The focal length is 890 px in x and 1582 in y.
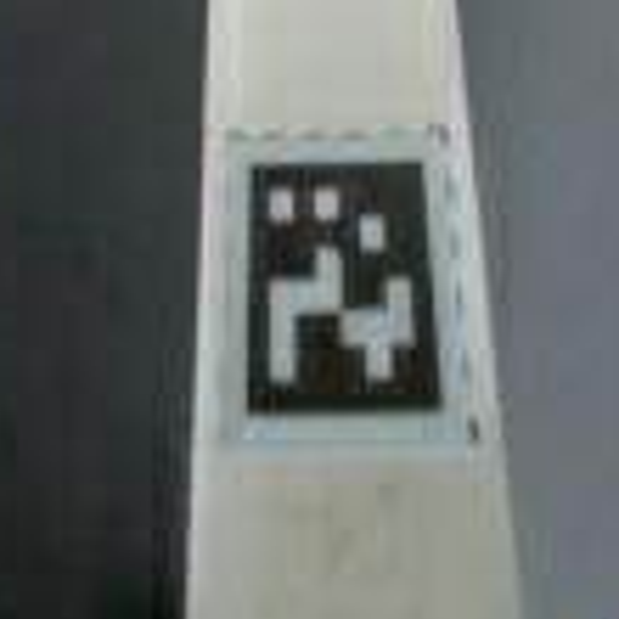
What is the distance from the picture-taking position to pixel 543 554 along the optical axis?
377 mm

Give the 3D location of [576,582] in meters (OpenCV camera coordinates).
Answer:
(0.116, 0.067, 0.387)

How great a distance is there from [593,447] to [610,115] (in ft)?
0.321

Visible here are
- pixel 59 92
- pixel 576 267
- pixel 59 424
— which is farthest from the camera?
pixel 59 424

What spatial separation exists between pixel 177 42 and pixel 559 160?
0.119 meters

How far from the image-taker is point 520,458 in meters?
0.347

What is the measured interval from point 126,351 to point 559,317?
15.4 cm

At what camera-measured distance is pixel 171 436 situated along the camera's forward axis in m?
0.345

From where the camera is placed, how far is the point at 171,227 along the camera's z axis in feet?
0.963

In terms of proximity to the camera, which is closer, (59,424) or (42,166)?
(42,166)

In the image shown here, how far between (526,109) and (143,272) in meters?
0.129

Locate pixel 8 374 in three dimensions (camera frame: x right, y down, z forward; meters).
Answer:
(-0.112, 0.014, 0.328)

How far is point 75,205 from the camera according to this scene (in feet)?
0.949

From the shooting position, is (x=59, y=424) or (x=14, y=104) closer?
(x=14, y=104)

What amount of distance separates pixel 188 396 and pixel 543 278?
0.131 m

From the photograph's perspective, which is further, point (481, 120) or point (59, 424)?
point (59, 424)

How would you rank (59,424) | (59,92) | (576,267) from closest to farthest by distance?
(59,92)
(576,267)
(59,424)

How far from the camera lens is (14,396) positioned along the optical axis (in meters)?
0.335

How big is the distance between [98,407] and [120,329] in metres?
0.030

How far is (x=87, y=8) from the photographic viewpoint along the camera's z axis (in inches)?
10.04

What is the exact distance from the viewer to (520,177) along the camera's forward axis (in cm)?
28.1

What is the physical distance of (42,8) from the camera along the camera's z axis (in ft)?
0.837

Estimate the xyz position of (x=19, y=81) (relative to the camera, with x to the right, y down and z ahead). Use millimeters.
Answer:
(-87, -38, 267)
